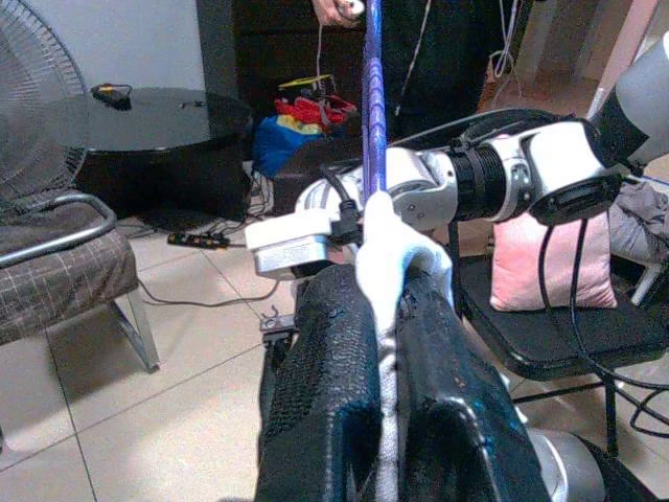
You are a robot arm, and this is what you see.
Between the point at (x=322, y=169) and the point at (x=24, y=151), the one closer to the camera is the point at (x=322, y=169).
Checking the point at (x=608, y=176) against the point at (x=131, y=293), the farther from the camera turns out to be the point at (x=131, y=293).
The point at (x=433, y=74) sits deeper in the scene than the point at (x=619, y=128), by 76.2 centimetres.
